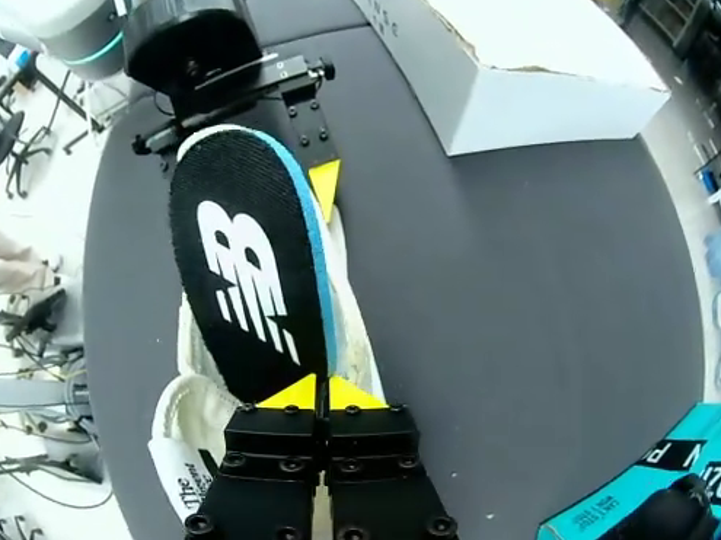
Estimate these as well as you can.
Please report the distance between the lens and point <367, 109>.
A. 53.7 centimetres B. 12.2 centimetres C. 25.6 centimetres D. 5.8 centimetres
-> C
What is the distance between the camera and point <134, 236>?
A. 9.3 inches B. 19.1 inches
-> A
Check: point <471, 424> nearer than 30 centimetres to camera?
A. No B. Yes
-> B
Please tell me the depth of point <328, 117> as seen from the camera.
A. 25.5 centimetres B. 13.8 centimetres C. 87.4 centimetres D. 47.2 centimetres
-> A
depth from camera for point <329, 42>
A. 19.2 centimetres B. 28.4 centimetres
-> B
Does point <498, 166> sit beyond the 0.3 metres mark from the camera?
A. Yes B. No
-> B
